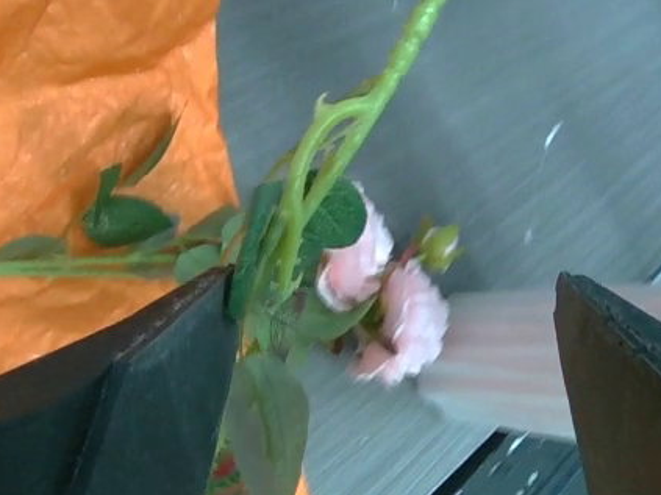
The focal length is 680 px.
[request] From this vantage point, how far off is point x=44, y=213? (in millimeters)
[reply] About 346mm.
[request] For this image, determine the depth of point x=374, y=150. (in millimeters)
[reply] About 439mm.
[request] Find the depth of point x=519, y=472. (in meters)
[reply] About 0.468m.
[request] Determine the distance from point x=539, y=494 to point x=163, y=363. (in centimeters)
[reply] About 43.3cm.
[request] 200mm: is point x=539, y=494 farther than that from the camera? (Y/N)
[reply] Y.
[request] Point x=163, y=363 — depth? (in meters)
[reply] About 0.108m.
